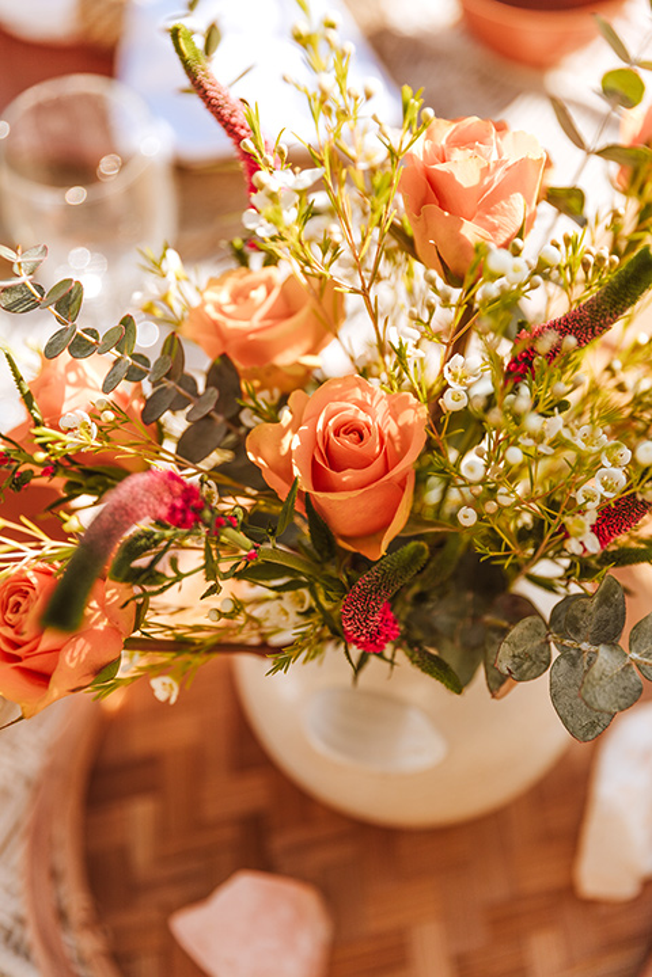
Prompt: Planning a pinch grasp on the peach rose at (x=347, y=457): how wide is it?
(A) 90 millimeters (B) 153 millimeters (C) 53 millimeters
Response: C

Prompt: How far does the green leaf at (x=573, y=699) sit from the white ceramic vase at (x=398, y=738)?
(A) 82 millimeters (B) 122 millimeters (C) 184 millimeters (D) 54 millimeters
Response: C

Prompt: Identify whichever of the green leaf at (x=573, y=699) and the white ceramic vase lies farther from the camera.
(A) the white ceramic vase (B) the green leaf
Response: A

